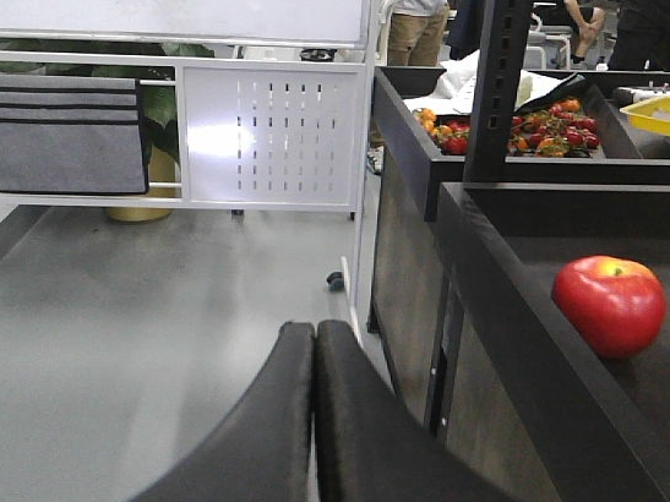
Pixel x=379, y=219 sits 1.65 m from the camera.
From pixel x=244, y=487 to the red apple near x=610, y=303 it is 0.58 m.
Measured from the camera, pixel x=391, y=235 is 1.48 m away.
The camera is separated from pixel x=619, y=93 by 1.42 m.
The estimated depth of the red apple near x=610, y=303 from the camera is 0.58 m.
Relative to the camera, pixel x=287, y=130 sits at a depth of 1.49 m.
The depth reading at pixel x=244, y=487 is 0.07 m.
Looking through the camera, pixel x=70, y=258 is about 2.10 m away.
